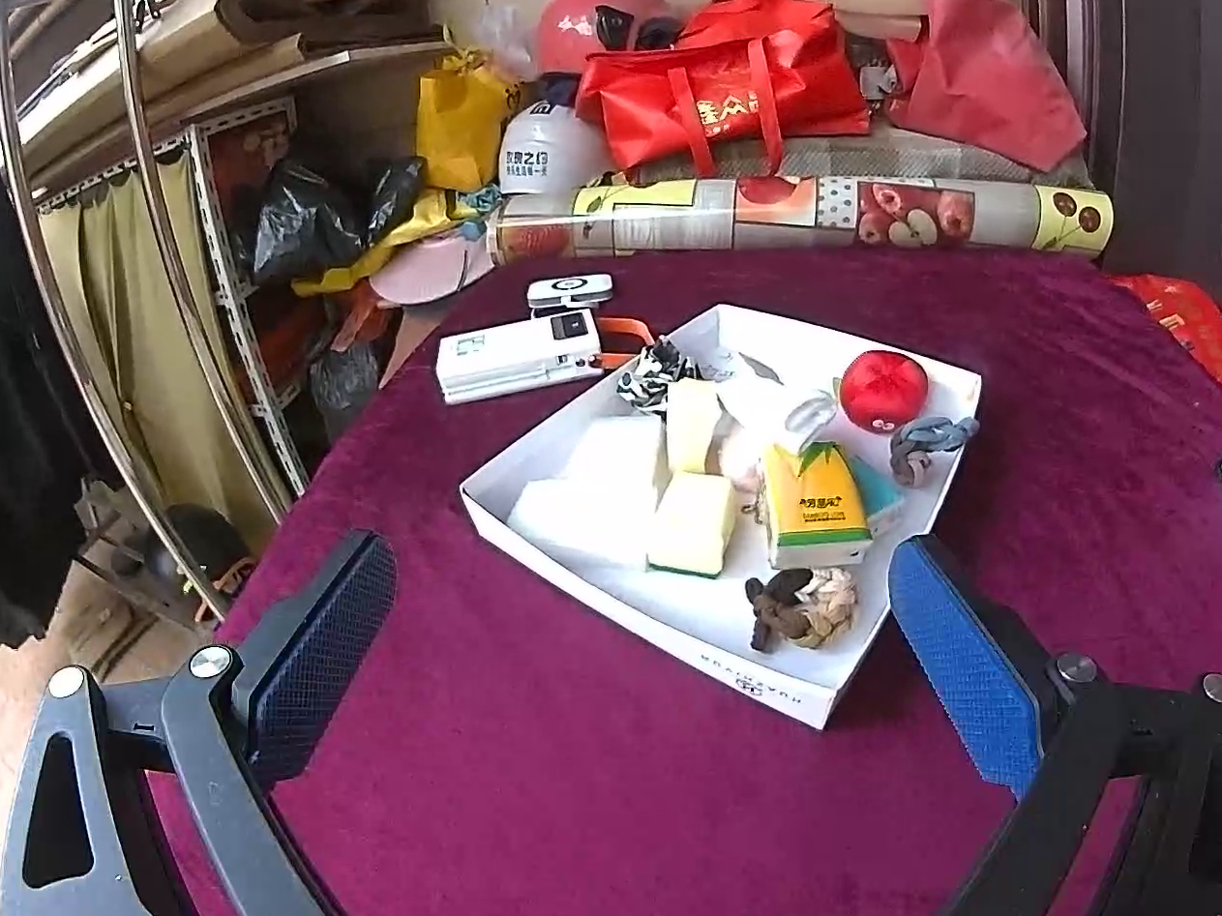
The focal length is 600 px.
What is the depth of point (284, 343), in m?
1.073
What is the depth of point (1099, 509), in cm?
31.9
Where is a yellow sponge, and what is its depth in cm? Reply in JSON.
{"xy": [695, 519], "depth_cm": 33.5}
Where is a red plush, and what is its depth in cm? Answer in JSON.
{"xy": [882, 388], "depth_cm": 40.3}
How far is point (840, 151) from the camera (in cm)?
77.9
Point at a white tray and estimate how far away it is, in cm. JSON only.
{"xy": [700, 620], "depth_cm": 30.3}
